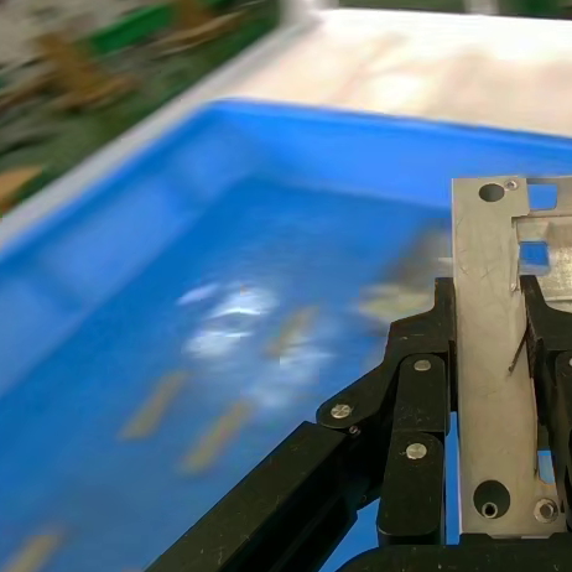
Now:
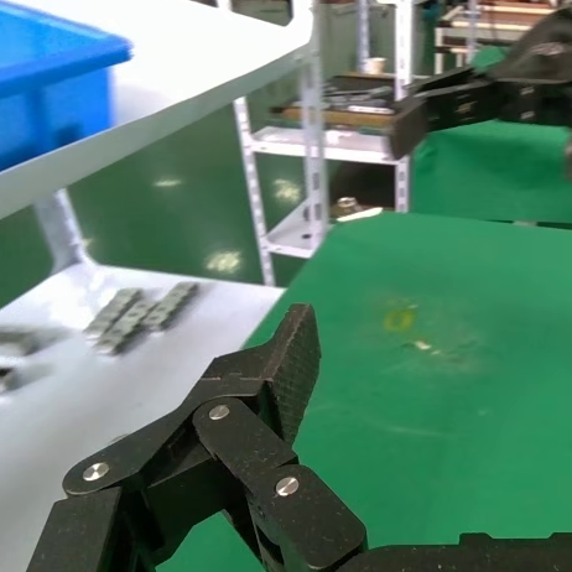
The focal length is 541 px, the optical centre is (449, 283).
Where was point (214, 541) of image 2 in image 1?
out of view
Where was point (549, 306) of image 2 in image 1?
out of view
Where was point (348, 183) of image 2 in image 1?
out of view
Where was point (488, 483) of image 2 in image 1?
out of view
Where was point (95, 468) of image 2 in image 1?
on the gripper
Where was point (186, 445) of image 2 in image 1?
on the gripper
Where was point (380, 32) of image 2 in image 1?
out of view
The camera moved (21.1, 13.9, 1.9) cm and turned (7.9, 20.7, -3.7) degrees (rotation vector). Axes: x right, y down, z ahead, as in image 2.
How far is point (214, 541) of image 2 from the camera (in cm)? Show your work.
In image 1: out of view, so can't triangulate
Estimated depth: about 40.9 cm
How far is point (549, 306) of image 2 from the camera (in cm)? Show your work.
In image 1: out of view, so can't triangulate
Estimated depth: about 67.6 cm
